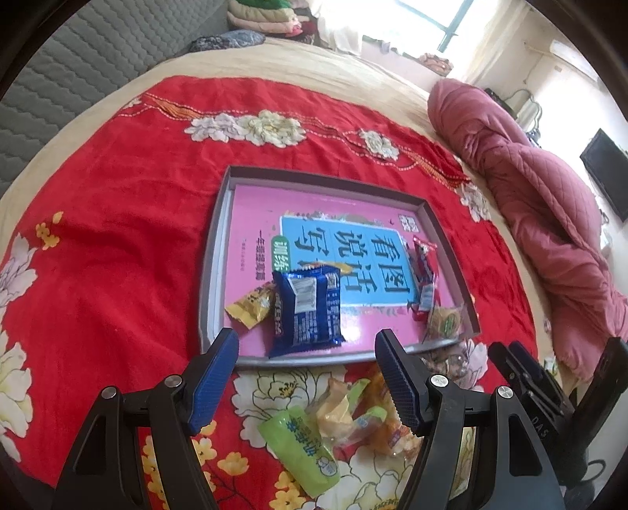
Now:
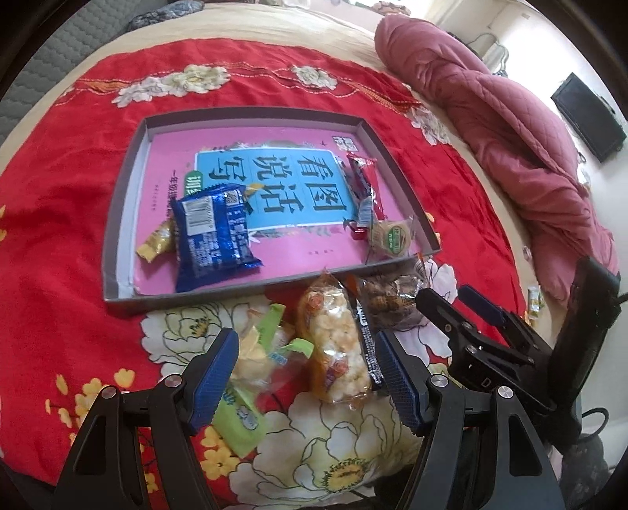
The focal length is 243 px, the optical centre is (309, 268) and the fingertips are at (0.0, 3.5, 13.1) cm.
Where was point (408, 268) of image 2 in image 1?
[455, 349]
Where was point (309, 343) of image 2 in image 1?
[384, 410]
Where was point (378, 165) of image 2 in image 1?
[437, 250]
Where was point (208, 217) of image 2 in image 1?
[311, 298]
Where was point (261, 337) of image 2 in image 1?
[349, 404]
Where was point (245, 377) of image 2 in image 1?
[335, 436]
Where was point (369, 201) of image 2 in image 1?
[431, 288]
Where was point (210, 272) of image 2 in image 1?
[304, 344]
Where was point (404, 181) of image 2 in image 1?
[456, 266]
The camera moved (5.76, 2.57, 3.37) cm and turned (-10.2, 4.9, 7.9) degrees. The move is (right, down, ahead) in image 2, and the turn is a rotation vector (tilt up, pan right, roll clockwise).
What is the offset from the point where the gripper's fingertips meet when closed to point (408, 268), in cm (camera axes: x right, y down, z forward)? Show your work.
In image 1: (455, 349)
Lens distortion: too large to triangulate
Estimated depth ≈ 20.8 cm
Right of the camera ≈ 9.0 cm
Down from the camera ≈ 0.0 cm
Offset = (right, down, depth) - fingertips = (9.0, 0.0, 20.8) - (0.0, 3.5, 13.1) = (9.0, -3.5, 7.7) cm
Would closing now pinch that exact spot? no
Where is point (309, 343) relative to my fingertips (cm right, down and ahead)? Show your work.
In image 1: (384, 410)
Lens distortion: too large to triangulate
Estimated depth ≈ 14.9 cm
Right of the camera = (x - centre x) × depth / focal length = (309 - 309) × 14.9 / 243 = 0.0 cm
Down from the camera = (y - centre y) × depth / focal length = (343 - 268) × 14.9 / 243 = 4.6 cm
Offset = (right, down, depth) - fingertips = (0.0, 4.6, 14.9) - (0.0, 3.5, 13.1) = (0.0, 1.1, 1.8) cm
Would closing now pinch that exact spot? maybe
